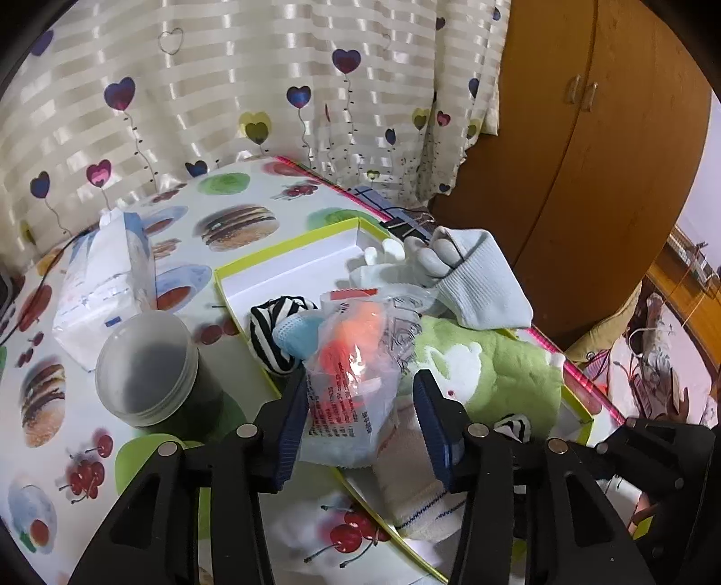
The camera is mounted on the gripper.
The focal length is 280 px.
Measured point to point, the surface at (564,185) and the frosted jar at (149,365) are 93.0 cm apart.
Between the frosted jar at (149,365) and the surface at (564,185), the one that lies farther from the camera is the surface at (564,185).
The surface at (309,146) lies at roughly 49.0 cm from the camera.
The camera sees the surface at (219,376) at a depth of 17.6 cm.
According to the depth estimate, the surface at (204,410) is 13.5 cm from the camera.
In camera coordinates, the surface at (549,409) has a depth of 12.2 cm.
